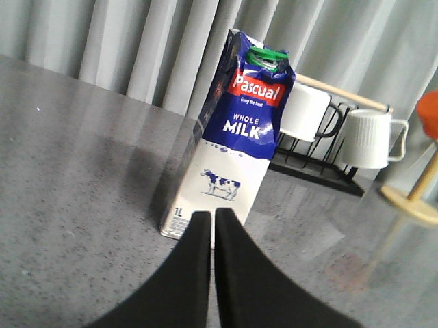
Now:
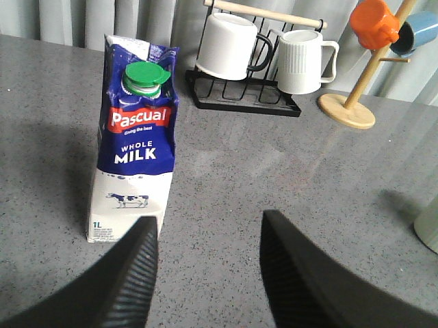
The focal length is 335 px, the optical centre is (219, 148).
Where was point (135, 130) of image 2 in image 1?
[248, 101]
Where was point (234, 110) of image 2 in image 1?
[296, 176]
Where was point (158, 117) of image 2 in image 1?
[270, 96]
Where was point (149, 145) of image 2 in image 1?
[255, 123]
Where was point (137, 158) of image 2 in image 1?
[242, 133]
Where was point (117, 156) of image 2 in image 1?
[228, 122]
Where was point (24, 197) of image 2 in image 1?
[103, 186]
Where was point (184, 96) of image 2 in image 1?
hidden
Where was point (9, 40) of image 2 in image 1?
[101, 90]
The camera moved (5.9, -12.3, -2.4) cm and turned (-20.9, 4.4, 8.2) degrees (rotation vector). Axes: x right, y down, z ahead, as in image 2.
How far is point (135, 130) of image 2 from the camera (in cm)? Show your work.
Same point in image 1: (248, 101)
Lens distortion: small
With the camera's turn undone = (248, 101) rotated by (20.9, -4.4, -8.2) degrees = (207, -38)
Parallax in y = -38 - 130 = -168 px
Pixels from centre = -38 - 148 = -186 px
Depth = (focal length × move down - pixels from centre × move ahead) / parallax = (335 × (-12.3) - (-186) × (-2.4)) / (-168) = (-4120.5 - 446.4) / (-168) = -4566.9 / (-168) = 27.2 cm
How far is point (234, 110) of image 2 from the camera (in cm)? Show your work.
Same point in image 1: (296, 176)
Lens distortion: small
With the camera's turn undone = (296, 176) rotated by (20.9, -4.4, -8.2) degrees = (266, 42)
Parallax in y = 42 - 110 = -68 px
Pixels from centre = 42 - 148 = -106 px
Depth = (focal length × move down - pixels from centre × move ahead) / parallax = (335 × (-12.3) - (-106) × (-2.4)) / (-68) = (-4120.5 - 254.4) / (-68) = -4374.9 / (-68) = 64.3 cm
